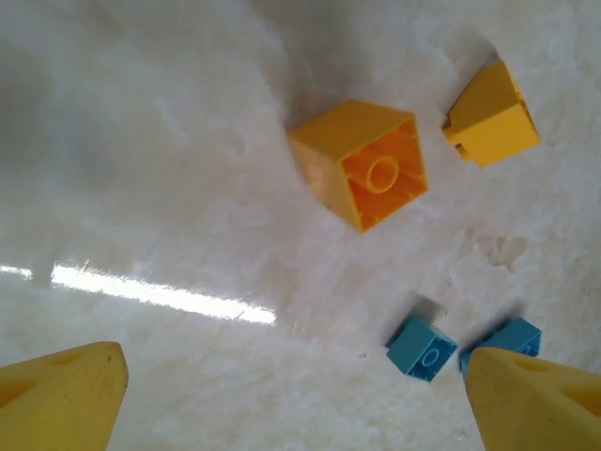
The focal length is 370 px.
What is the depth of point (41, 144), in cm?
11.5
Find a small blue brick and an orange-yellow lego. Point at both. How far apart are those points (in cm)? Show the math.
Small blue brick: at (420, 351), depth: about 22.1 cm
Orange-yellow lego: at (358, 154), depth: about 11.7 cm
Offset across the image: about 11.2 cm
Depth offset = 22.1 - 11.7 = 10.4 cm
Total distance = sqrt(offset across the image^2 + depth offset^2) = sqrt(11.2^2 + 10.4^2) = 15.3 cm
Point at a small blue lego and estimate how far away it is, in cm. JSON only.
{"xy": [516, 335], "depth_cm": 28.5}
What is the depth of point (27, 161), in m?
0.115
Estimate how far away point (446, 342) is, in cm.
23.1
